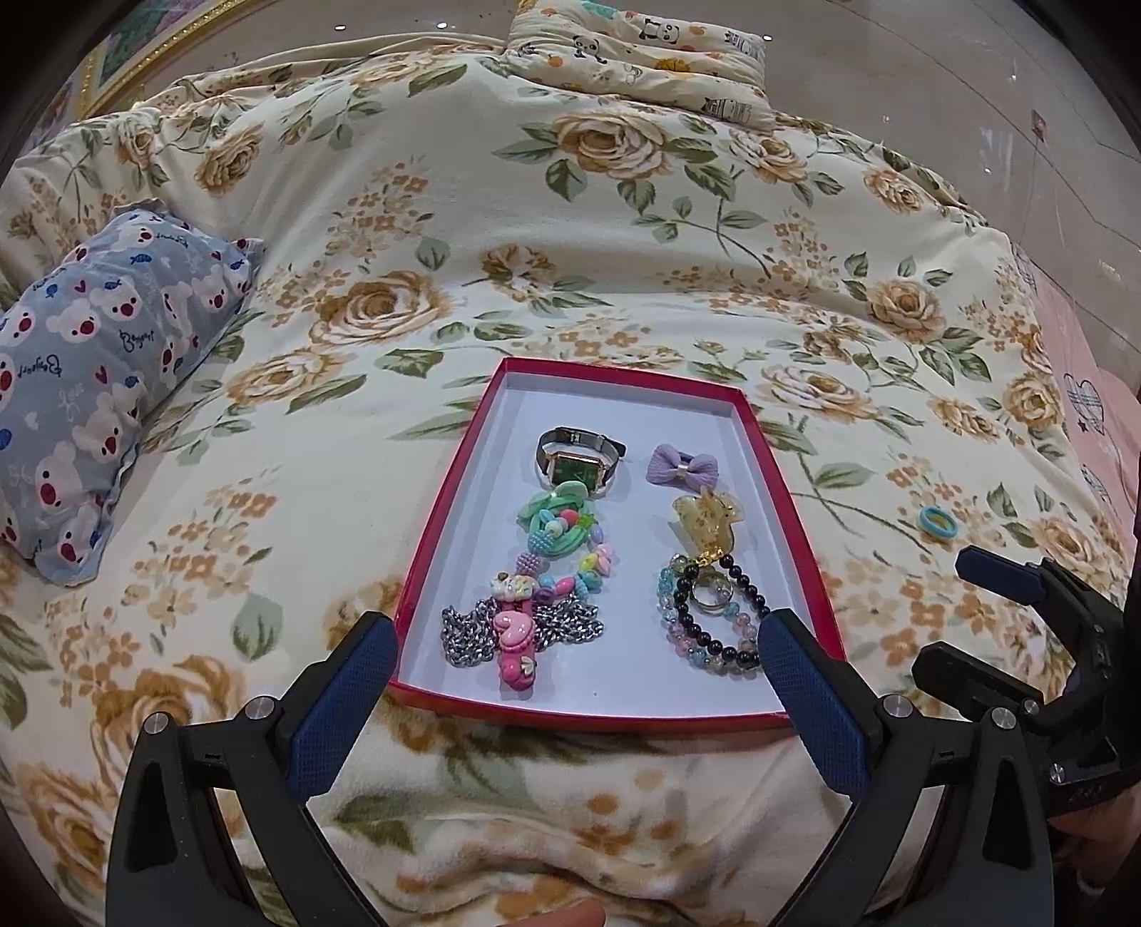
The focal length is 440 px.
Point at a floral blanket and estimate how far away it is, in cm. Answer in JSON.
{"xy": [449, 214], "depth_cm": 48.6}
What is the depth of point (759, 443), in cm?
31.9
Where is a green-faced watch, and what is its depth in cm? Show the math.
Position in the image: (560, 465)
Edges: (536, 452), (617, 467)
Span in the image = √((617 − 536)² + (467 − 452)²) = 82 px
Actual span ≈ 5.5 cm
Distance = focal length × actual span / span in the image = 440 × 5.5 / 82 = 29.5 cm
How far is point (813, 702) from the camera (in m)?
0.078
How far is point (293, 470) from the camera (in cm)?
30.6
